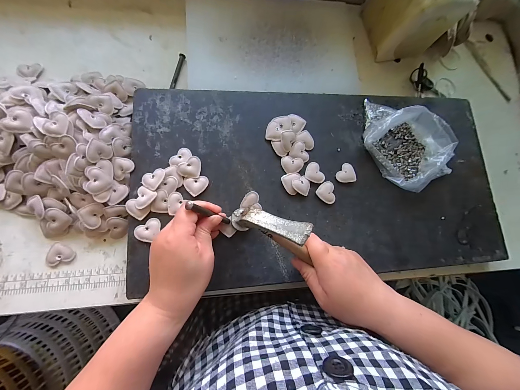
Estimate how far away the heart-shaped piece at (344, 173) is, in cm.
35.1
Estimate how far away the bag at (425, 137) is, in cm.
35.3
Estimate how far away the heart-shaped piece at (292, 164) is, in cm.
34.1
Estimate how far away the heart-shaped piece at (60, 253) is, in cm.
30.3
